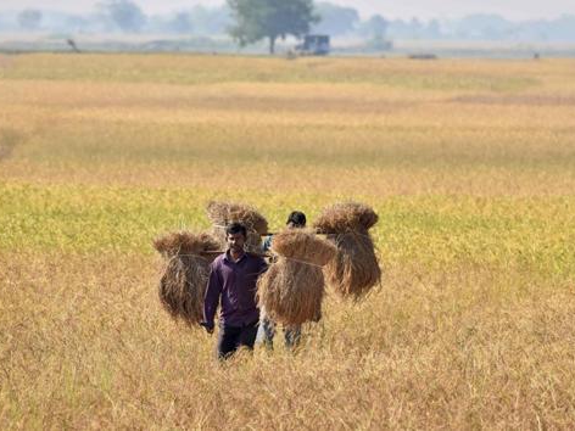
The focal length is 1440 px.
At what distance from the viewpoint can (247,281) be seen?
11243 mm

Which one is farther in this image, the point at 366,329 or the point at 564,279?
the point at 564,279

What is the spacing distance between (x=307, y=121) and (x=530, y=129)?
838 cm

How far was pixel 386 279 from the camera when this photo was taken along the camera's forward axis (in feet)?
56.8

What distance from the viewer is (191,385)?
10493 millimetres

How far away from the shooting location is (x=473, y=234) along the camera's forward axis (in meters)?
22.9

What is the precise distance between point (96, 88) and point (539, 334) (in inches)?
2459

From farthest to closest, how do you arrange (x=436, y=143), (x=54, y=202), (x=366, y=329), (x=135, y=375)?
(x=436, y=143)
(x=54, y=202)
(x=366, y=329)
(x=135, y=375)

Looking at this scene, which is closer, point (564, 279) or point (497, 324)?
point (497, 324)

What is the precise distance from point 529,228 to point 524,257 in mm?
4256

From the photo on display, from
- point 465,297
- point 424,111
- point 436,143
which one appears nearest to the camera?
point 465,297

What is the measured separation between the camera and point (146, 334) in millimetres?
13260

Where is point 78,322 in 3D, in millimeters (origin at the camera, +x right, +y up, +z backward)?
(-2018, -1029, -13925)

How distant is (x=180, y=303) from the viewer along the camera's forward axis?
11.7 meters

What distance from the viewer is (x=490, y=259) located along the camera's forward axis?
19636 mm

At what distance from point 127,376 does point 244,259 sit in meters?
1.33

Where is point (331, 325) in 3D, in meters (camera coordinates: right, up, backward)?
(0.43, -1.07, -13.93)

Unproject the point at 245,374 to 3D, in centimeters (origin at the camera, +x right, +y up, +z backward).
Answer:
(-32, -121, -1098)

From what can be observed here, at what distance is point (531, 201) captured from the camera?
2860 cm

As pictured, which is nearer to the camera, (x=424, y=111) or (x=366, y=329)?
(x=366, y=329)

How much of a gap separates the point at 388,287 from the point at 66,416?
24.2 ft

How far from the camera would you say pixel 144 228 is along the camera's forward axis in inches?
919

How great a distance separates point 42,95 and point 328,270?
2158 inches
